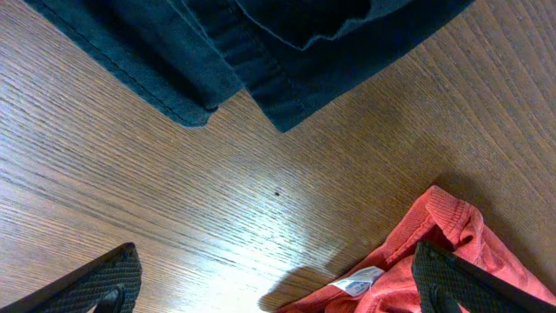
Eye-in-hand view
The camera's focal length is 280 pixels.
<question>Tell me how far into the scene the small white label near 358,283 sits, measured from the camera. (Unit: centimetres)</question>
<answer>Estimated at 20.2 centimetres.</answer>
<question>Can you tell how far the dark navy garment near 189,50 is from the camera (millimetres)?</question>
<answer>Roughly 90 millimetres.</answer>
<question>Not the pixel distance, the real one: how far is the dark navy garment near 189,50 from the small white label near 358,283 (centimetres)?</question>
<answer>The distance is about 18.8 centimetres.</answer>
